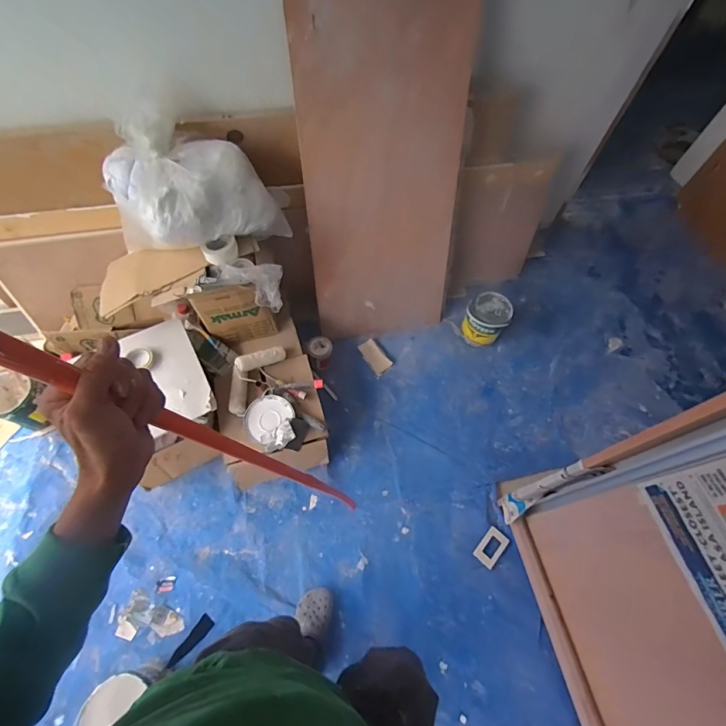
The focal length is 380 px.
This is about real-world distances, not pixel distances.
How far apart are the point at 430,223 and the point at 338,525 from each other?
1184 mm

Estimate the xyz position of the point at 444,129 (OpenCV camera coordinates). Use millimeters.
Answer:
(277, -803, 1292)

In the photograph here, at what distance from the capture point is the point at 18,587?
301 millimetres

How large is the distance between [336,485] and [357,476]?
0.281ft

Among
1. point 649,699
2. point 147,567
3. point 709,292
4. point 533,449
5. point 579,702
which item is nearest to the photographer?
point 649,699

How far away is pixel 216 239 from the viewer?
1223 millimetres

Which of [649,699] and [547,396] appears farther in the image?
[547,396]

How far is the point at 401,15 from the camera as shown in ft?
3.534

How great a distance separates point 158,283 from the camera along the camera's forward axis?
3.977 ft

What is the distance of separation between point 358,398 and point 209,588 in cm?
83.5

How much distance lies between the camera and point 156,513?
53.69 inches

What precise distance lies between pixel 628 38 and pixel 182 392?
6.388 feet

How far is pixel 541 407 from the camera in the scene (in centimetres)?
163.1

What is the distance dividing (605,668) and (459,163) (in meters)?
1.613

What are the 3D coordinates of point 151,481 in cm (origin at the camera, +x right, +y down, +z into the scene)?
(-70.5, 39.2, 126.6)

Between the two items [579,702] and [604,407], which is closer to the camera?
[579,702]

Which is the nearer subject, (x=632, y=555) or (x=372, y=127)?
(x=632, y=555)

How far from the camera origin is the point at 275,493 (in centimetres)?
142.7

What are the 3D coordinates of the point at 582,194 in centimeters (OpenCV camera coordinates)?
(137.3, -106.3, 242.4)

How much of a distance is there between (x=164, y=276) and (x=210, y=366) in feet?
1.182

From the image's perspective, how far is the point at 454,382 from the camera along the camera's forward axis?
66.25 inches

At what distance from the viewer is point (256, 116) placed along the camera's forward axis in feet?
4.020

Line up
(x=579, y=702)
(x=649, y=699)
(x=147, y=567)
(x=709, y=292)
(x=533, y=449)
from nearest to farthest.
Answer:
1. (x=649, y=699)
2. (x=579, y=702)
3. (x=147, y=567)
4. (x=533, y=449)
5. (x=709, y=292)
